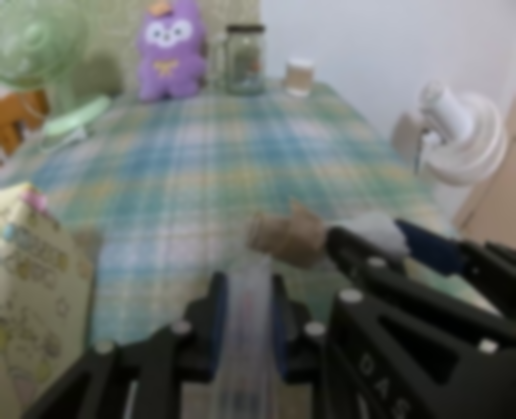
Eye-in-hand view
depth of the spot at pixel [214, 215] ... 22.6cm.
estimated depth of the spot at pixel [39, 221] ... 10.5cm.
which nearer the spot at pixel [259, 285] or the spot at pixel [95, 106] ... The spot at pixel [259, 285].
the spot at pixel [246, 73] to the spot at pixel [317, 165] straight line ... 25.3cm.
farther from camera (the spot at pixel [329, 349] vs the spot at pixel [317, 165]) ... The spot at pixel [317, 165].
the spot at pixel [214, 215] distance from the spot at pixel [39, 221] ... 15.0cm.
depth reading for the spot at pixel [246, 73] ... 41.6cm.
